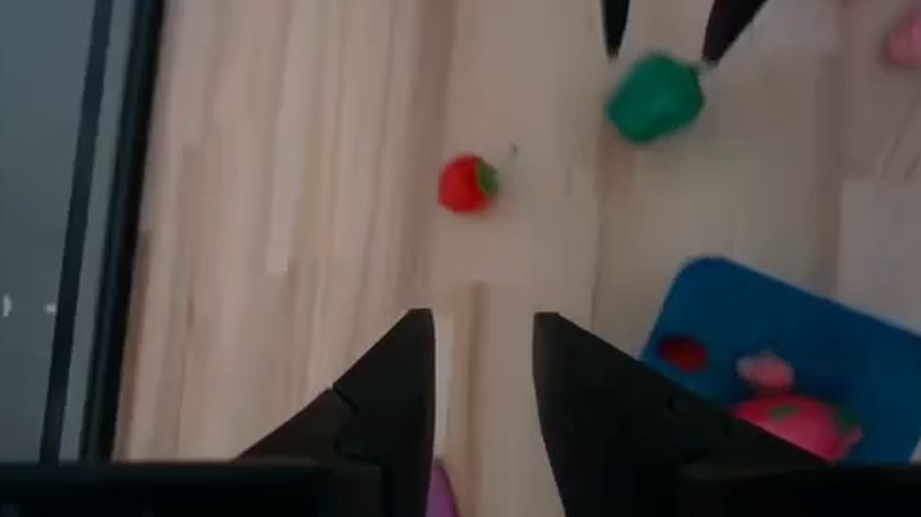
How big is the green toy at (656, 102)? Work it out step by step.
True span ≈ 5.3 cm
Edge pixels: (630, 139), (684, 64)
Span in the image = √((684 − 630)² + (139 − 64)²) = 92 px
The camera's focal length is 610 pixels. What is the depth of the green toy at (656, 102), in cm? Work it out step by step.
Depth = focal length × true span ÷ span in the image = 610 × 5.3 ÷ 92 = 35.1 cm
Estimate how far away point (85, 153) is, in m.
1.718
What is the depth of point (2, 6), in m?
1.908
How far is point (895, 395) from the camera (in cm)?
33.9
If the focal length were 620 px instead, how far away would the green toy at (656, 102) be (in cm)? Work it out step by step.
Depth = focal length × true span ÷ span in the image = 620 × 5.3 ÷ 92 = 35.7 cm
